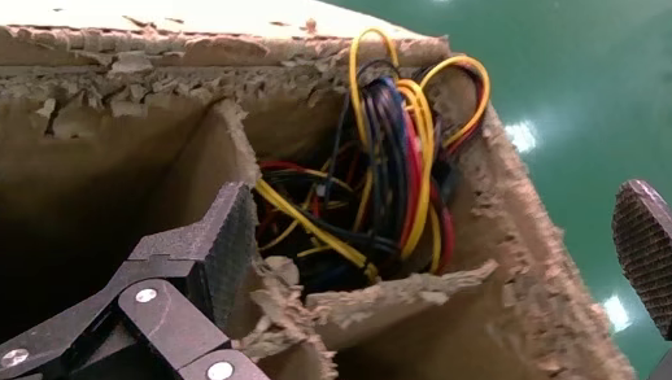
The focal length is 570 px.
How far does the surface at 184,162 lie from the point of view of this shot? approximately 0.226 m
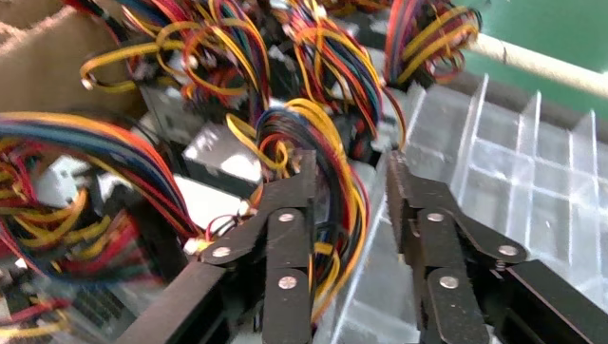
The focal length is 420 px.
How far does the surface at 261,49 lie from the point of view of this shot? approximately 0.295 m
